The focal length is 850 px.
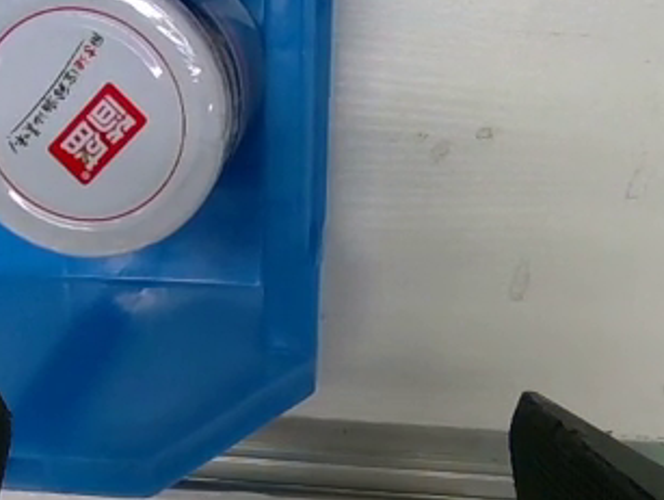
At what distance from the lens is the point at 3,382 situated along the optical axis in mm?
220

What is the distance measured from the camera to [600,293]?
28.9cm

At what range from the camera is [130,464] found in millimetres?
188

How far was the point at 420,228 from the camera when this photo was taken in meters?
0.28

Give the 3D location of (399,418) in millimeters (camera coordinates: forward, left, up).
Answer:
(307, -24, -62)

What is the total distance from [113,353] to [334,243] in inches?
3.36

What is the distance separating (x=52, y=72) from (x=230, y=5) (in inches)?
2.82

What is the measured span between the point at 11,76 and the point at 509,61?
15.3 centimetres

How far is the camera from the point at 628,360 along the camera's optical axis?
0.30 m

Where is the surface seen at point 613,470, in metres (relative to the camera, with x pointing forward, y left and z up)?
(0.106, -0.035, -0.028)

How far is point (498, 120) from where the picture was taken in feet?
0.89

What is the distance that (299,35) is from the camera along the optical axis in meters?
0.21

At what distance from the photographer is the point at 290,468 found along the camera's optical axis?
0.31 meters

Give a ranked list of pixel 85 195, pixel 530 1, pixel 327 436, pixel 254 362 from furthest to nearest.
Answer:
pixel 327 436, pixel 530 1, pixel 254 362, pixel 85 195

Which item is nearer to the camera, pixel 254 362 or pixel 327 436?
pixel 254 362

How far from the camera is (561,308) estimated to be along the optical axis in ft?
0.96

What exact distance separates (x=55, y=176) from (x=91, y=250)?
0.058ft

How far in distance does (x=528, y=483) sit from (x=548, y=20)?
168 mm

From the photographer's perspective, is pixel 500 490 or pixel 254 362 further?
pixel 500 490

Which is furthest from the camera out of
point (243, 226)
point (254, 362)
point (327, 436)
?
point (327, 436)

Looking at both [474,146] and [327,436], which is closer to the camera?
[474,146]

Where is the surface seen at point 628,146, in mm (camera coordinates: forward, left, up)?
(274, -93, 32)

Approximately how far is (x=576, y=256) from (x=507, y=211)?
0.03 meters
